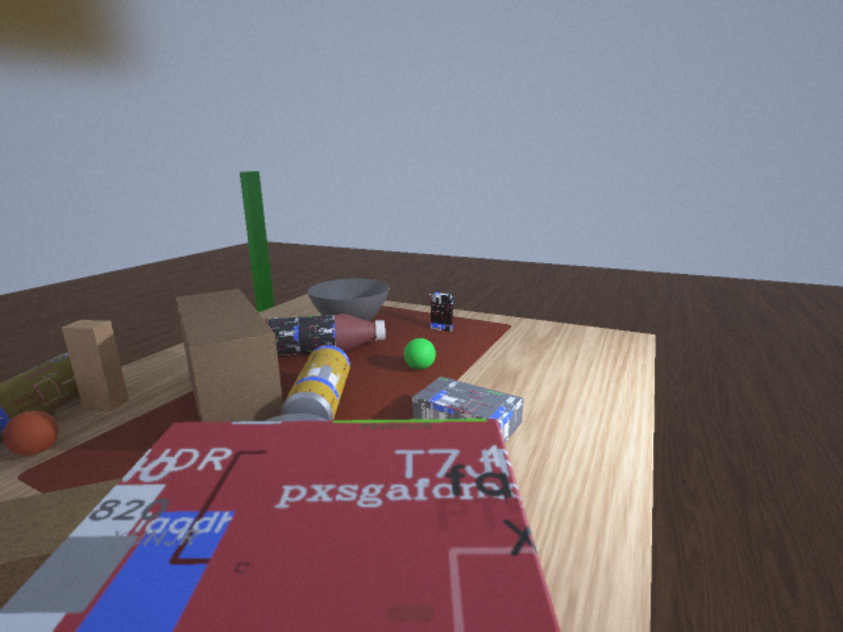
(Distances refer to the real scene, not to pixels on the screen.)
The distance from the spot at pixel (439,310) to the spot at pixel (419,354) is 17.6 centimetres.
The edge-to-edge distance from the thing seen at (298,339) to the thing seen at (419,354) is 6.0 centimetres.
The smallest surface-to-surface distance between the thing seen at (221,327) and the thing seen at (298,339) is 1.3 centimetres.
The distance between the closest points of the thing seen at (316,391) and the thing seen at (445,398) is 8.0 centimetres.
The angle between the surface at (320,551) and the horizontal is 0 degrees.
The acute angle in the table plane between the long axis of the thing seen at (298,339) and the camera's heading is 80 degrees.
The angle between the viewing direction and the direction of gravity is 72 degrees.
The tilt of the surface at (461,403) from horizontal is 1 degree.
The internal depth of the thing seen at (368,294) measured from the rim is 6.6 centimetres.
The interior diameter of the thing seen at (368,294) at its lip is 13.3 centimetres.
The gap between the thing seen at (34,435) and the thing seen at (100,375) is 6.2 centimetres.
